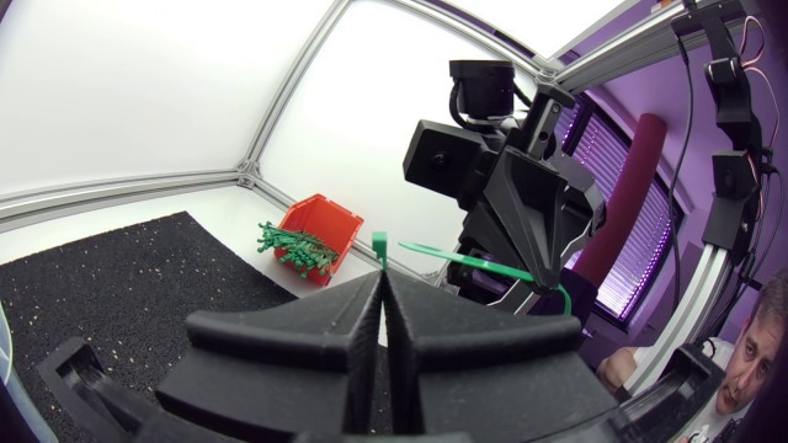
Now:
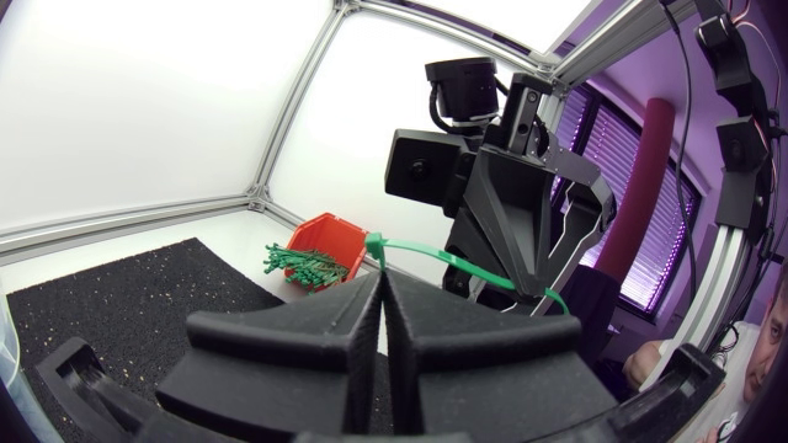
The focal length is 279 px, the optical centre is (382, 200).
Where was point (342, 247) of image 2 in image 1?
[332, 230]
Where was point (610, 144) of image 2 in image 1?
[598, 152]
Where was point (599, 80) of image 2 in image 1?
[595, 90]
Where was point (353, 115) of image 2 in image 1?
[352, 98]
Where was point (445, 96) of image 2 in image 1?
[465, 93]
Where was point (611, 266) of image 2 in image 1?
[589, 271]
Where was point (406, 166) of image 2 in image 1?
[428, 157]
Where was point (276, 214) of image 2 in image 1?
[265, 192]
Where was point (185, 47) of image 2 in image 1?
[192, 14]
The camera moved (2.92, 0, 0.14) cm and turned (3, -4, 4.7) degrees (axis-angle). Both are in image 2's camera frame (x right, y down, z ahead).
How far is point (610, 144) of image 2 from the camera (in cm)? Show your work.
Match in image 1: (598, 152)
Lens distortion: too large to triangulate
Depth ≈ 216.9 cm
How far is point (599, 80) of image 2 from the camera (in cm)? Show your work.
Match in image 1: (595, 90)
Lens distortion: too large to triangulate
Depth ≈ 193.8 cm
